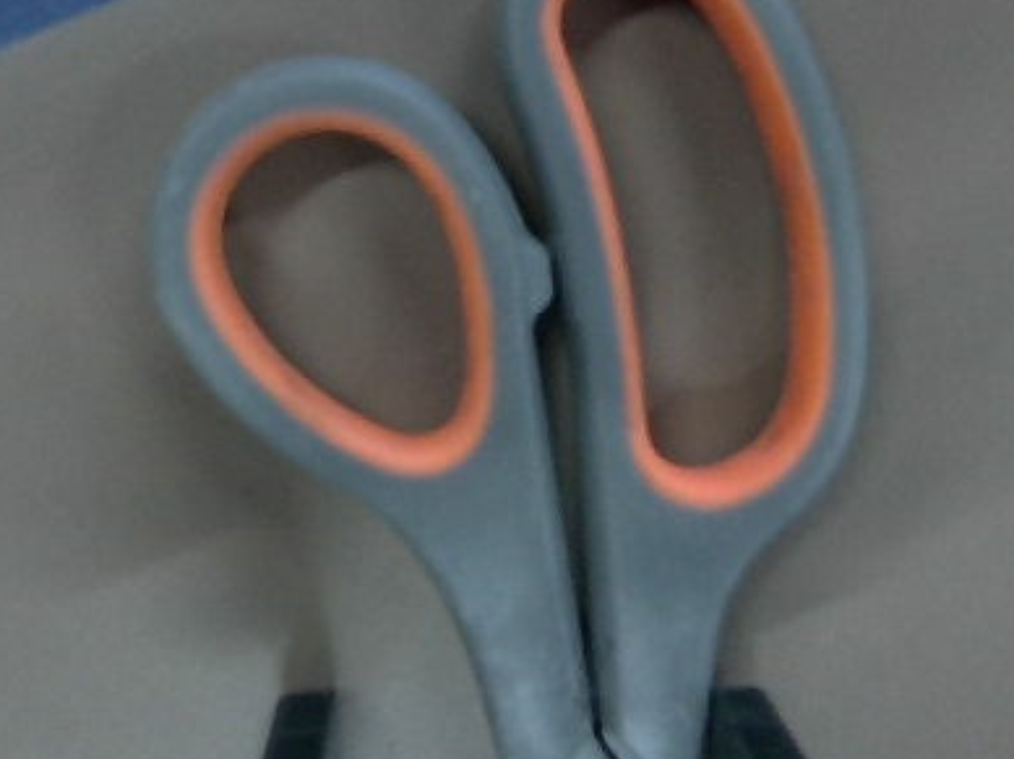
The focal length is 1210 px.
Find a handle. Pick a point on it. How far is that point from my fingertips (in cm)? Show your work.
Where the fingertips would meet: pixel (520, 756), depth ≈ 16.0 cm
Handle: pixel (676, 530), depth ≈ 13.9 cm
Ahead = object depth - fingertip depth = 13.9 - 16.0 = -2.1 cm
Right of the fingertips ≈ 1.6 cm
Down from the fingertips ≈ -3.4 cm
Total distance = √(ahead² + right² + down²) = √((-2.1)² + 1.6² + (-3.4)²) = 4.3 cm
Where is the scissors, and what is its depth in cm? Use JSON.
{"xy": [595, 708], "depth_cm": 14.5}
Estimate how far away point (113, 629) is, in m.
0.149
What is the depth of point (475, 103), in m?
0.141
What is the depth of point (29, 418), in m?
0.144
